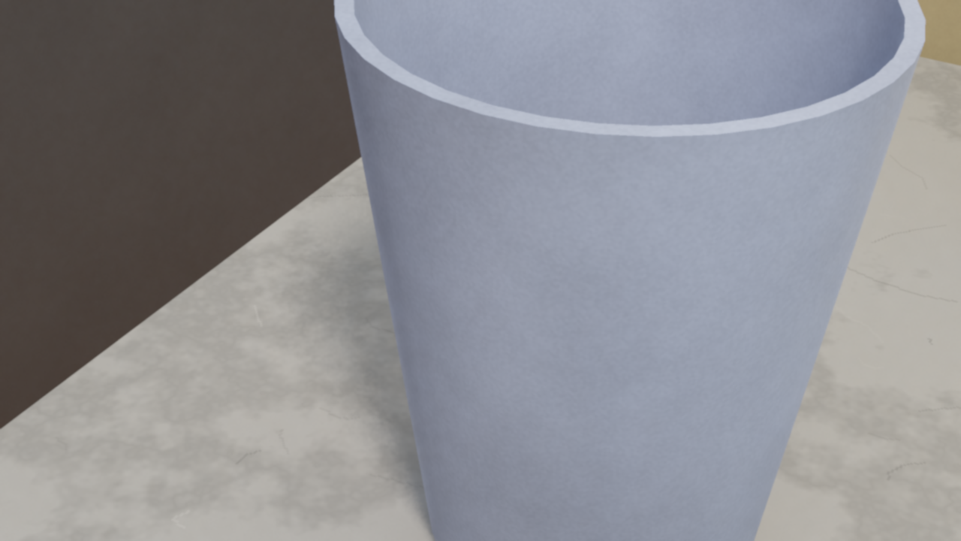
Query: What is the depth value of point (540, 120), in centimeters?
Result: 19.2 centimetres.
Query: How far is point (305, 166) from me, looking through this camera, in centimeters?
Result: 81.5 centimetres.
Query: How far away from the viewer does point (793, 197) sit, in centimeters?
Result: 20.2 centimetres.
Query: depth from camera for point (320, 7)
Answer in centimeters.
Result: 78.3 centimetres.
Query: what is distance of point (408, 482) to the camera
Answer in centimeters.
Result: 29.4 centimetres.
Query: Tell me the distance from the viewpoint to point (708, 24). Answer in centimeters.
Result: 26.7 centimetres.
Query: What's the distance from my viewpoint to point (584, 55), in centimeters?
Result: 27.4 centimetres.
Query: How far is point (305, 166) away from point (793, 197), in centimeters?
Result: 63.2 centimetres.
